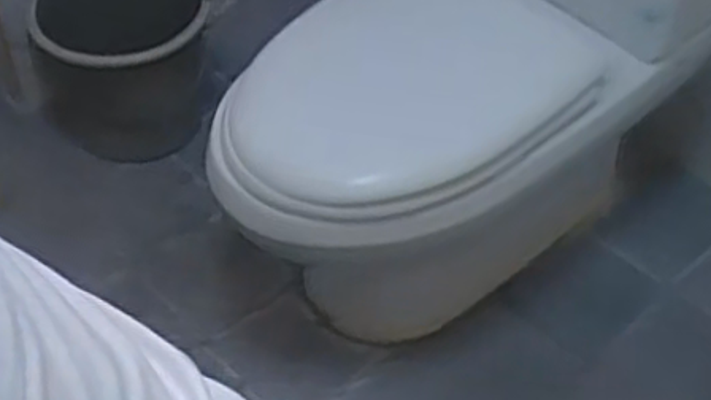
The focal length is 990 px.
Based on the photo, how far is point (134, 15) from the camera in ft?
5.48

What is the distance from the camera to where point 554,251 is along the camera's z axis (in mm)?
1629

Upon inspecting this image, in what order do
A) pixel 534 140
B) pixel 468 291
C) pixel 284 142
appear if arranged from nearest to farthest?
1. pixel 534 140
2. pixel 284 142
3. pixel 468 291

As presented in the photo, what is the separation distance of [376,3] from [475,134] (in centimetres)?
23.1

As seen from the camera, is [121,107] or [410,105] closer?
[410,105]

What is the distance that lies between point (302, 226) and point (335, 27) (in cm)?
35.1

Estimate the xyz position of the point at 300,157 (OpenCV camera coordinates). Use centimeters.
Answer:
(-7.9, -6.1, 142.5)

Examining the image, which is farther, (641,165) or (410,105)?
(641,165)

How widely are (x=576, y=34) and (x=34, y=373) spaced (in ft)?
4.08

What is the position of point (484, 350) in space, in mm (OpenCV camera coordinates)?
(194, 227, 1551)

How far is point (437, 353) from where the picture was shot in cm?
158.0

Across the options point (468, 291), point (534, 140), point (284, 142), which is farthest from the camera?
point (468, 291)

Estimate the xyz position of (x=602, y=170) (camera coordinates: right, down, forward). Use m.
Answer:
(0.379, -0.047, 1.587)

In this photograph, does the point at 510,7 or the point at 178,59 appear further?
the point at 178,59

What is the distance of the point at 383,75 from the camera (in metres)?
1.40

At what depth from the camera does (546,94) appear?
1375 mm

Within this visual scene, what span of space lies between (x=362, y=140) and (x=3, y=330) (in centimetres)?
121.3

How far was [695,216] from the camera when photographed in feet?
5.72

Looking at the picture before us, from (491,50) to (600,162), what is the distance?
0.28 meters

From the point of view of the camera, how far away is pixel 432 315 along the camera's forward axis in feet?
5.34

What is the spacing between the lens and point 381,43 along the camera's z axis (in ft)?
4.59

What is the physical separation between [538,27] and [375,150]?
11.10 inches

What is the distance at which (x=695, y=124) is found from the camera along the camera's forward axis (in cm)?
173.4
